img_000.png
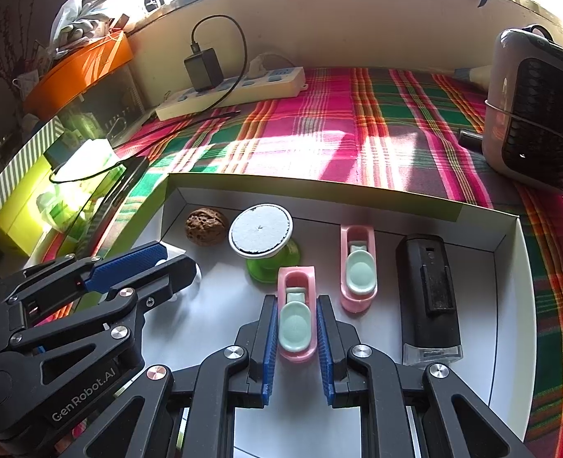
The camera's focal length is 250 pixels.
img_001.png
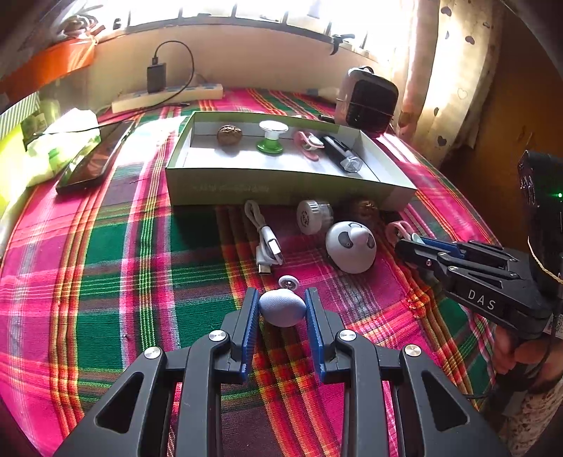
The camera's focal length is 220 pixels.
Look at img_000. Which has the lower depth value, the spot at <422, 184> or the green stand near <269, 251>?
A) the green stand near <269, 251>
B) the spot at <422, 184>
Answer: A) the green stand near <269, 251>
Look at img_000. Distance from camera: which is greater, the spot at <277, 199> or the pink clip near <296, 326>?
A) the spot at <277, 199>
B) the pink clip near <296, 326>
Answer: A) the spot at <277, 199>
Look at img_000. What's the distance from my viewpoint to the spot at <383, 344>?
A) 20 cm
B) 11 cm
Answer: B) 11 cm
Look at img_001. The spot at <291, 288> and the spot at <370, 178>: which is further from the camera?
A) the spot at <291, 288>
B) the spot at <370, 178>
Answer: B) the spot at <370, 178>
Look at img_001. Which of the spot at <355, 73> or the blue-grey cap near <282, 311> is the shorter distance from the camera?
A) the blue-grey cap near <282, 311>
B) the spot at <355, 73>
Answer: A) the blue-grey cap near <282, 311>
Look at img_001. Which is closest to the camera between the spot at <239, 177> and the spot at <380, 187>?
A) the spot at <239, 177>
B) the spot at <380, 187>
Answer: A) the spot at <239, 177>
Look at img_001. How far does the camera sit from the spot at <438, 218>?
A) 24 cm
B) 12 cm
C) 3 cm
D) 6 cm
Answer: A) 24 cm
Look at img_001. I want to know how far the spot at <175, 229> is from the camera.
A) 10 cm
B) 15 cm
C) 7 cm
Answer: B) 15 cm
